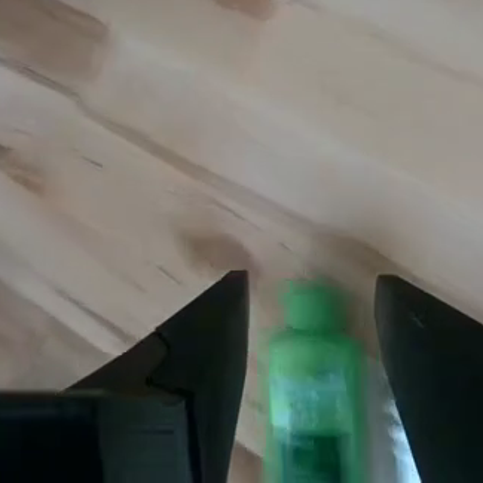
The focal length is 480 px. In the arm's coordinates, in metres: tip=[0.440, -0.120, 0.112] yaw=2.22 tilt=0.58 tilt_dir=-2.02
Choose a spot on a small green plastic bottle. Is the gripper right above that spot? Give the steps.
Small green plastic bottle: at (311, 385)
Where the gripper would land: (363, 300)
Gap right in the picture: about -0.017 m
Gap up in the picture: about -0.031 m
Picture right, in the arm's axes = (cos(yaw), sin(yaw)) = (cos(2.22), sin(2.22)) = (-0.605, 0.797)
Picture up, in the arm's axes = (-sin(yaw), cos(yaw)) = (-0.797, -0.605)
Move = gap right * picture right + gap up * picture up = -0.017 * (-0.605, 0.797) + (-0.031) * (-0.797, -0.605) = (0.035, 0.005) m
Target = tip + move = (0.440, -0.120) + (0.035, 0.005) = (0.475, -0.115) m
Length of the move = sqrt(0.035^2 + 0.005^2) = 0.035 m
Lined up (within 0.02 m)? 0.035 >= 0.02, so no
